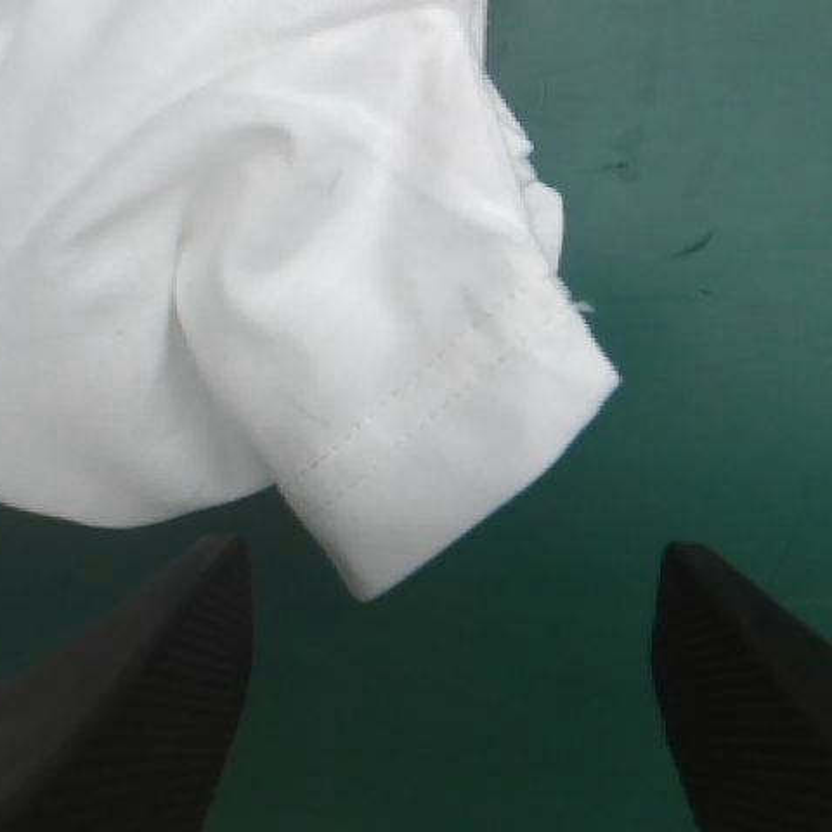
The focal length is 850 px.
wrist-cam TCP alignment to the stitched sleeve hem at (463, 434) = Right: 0.2 centimetres, up: 1.7 centimetres
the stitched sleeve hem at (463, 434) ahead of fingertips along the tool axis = 2.0 centimetres
